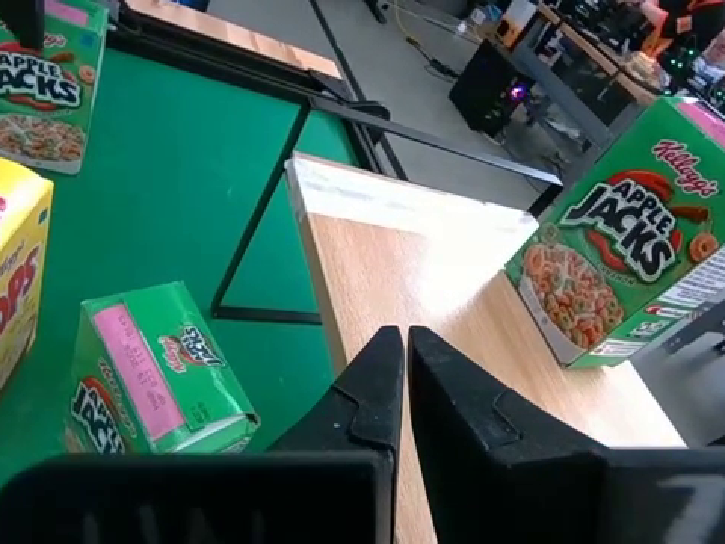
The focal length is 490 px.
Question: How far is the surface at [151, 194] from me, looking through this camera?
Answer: 40.5cm.

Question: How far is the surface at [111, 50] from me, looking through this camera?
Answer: 51.7cm.

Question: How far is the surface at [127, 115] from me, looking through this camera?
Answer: 45.9cm.

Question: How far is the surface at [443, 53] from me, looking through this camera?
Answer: 436.2cm.

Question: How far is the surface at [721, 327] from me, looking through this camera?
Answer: 266.6cm.

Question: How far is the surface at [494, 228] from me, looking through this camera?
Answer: 32.0cm.

